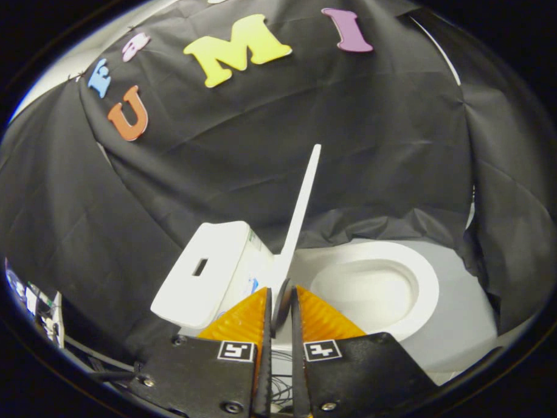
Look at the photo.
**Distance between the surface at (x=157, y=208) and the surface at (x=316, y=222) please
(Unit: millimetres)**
I get 1080 millimetres.

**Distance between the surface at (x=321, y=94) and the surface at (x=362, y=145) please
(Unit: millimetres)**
I get 316 millimetres.

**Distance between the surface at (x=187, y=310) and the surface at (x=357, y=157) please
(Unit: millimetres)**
I get 921 millimetres.

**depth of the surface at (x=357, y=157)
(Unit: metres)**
It's 0.835 metres away.

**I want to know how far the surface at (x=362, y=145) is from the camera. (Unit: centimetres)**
It's about 78.5 centimetres away.

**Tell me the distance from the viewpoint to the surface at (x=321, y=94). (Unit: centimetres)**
About 65.4 centimetres.

